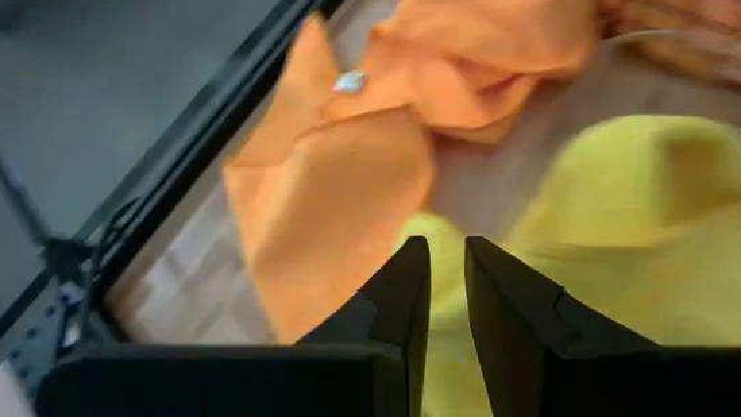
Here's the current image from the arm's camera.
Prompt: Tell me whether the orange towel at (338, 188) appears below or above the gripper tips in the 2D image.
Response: above

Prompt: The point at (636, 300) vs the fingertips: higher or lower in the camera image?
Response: lower

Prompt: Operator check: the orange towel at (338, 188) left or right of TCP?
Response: left

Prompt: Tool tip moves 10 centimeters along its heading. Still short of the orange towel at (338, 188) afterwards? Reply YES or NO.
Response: YES

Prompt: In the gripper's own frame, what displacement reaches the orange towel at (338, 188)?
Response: left by 5.7 centimeters, down by 5.0 centimeters and forward by 17.3 centimeters

